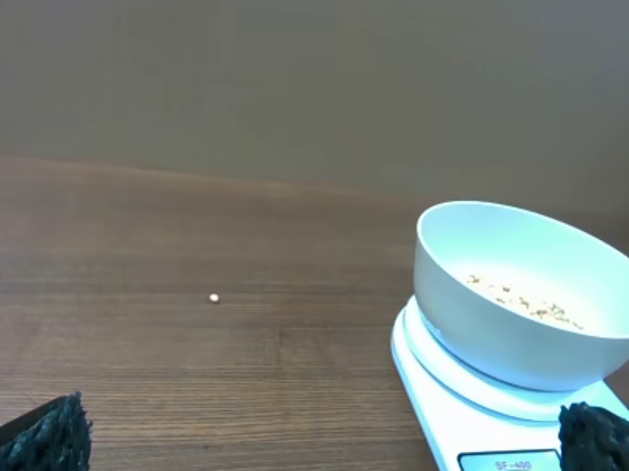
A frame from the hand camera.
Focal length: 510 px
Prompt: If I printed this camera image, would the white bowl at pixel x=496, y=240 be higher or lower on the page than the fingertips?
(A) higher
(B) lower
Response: A

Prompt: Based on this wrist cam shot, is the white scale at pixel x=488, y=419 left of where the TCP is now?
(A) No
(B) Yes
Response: A

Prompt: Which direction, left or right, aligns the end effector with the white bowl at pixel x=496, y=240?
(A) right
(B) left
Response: A

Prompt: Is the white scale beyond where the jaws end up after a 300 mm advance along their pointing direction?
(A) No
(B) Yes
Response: A

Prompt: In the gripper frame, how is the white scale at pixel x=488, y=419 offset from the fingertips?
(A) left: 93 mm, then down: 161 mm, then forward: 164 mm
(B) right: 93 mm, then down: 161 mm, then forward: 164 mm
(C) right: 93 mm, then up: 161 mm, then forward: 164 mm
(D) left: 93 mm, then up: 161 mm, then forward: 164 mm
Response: B

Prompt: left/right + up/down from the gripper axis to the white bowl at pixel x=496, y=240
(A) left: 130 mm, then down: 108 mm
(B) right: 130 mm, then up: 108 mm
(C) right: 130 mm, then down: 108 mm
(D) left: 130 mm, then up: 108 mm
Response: C

